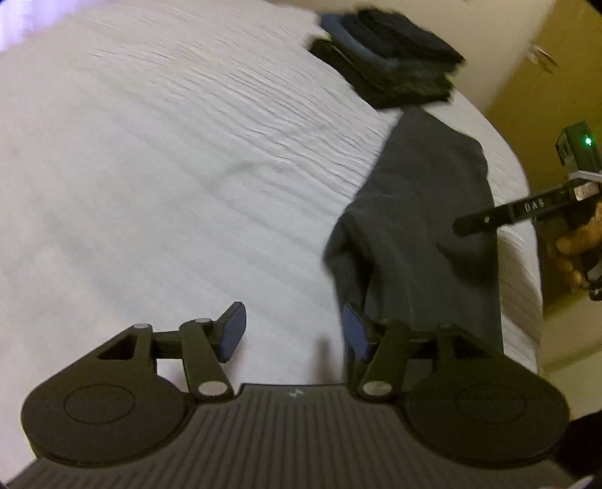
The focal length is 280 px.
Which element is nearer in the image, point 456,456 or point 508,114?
point 456,456

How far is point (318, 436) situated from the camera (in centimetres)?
4.8

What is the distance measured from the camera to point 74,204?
0.689ft

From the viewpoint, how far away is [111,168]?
0.239 meters

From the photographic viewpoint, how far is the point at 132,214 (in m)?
0.225

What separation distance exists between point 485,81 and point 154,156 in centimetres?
184.8

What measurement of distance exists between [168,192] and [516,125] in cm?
184.6

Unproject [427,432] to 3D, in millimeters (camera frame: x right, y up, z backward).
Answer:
(26, -37, -46)

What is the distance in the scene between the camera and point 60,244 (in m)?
0.190

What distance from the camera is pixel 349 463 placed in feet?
0.134

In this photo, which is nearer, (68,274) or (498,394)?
(498,394)

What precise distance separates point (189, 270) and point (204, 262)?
0.046ft

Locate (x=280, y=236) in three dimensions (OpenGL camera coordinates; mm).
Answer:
(-17, 14, -249)

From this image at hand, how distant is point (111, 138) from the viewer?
256mm

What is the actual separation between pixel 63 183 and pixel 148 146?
10.7 cm

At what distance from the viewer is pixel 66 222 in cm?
20.0

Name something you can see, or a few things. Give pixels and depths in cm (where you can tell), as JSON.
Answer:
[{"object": "door handle", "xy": [541, 56]}, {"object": "dark garment", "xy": [425, 226]}, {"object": "bed", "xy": [151, 169], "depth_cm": 25.1}, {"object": "white bedspread", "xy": [169, 169], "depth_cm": 25.6}]

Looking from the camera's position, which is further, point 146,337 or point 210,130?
point 210,130
